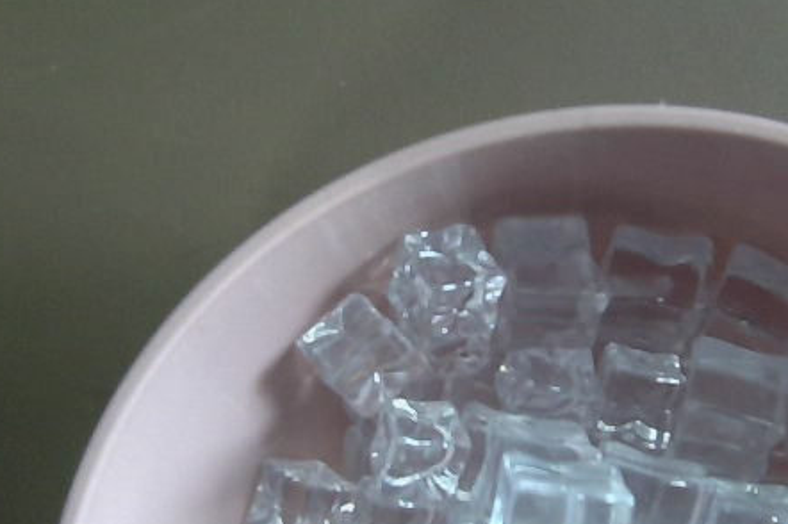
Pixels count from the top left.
The distance from the camera to the ice seen at <364, 359> is 181 millimetres.
Side to side, the width of the ice seen at <364, 359> is about 23 millimetres.
